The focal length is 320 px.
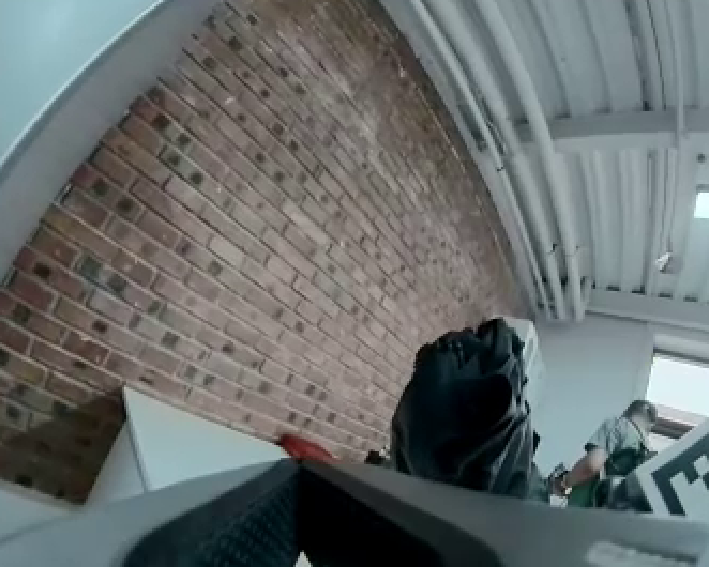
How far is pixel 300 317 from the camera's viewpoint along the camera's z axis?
110.4 cm

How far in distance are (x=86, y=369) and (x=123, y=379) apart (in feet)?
0.332

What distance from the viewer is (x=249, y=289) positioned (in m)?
0.950

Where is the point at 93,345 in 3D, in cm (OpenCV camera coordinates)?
(-64.2, 14.9, 63.2)

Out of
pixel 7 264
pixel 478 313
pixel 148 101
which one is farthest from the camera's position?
pixel 478 313

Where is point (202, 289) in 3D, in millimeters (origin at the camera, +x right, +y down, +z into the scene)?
(-424, 14, 841)

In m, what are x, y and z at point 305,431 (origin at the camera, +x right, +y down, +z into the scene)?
(-0.177, 0.573, 1.167)

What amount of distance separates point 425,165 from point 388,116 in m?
0.323

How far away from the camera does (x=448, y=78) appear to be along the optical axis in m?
1.568

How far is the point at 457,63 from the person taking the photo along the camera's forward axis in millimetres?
1373

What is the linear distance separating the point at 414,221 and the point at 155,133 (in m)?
1.143

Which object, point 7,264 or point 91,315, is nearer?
point 7,264

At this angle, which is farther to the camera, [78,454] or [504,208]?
[504,208]

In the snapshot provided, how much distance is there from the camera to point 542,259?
2438 millimetres

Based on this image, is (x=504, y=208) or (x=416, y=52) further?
(x=504, y=208)

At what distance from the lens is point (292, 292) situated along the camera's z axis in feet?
3.500

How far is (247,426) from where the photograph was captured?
0.978 meters

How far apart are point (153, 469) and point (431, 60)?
1954mm

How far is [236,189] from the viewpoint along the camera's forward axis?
0.890 meters

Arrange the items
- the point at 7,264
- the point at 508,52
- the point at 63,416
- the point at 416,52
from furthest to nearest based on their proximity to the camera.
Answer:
the point at 416,52 > the point at 508,52 > the point at 63,416 > the point at 7,264

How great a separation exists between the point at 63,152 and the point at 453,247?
5.787 feet

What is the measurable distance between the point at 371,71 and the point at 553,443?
10.139 ft

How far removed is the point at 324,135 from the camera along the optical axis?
1.106 metres
